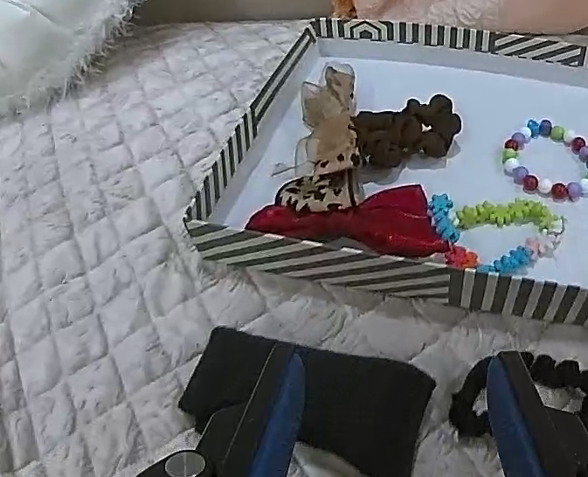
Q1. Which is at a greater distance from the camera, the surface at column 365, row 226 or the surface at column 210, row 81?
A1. the surface at column 210, row 81

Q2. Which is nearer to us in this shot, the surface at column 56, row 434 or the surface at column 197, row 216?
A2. the surface at column 56, row 434

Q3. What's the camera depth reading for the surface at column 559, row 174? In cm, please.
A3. 31.2 cm

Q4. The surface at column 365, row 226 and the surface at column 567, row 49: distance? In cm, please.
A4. 22.9 cm

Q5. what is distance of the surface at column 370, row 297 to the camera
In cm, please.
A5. 28.1 cm

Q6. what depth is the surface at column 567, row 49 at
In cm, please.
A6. 35.1 cm

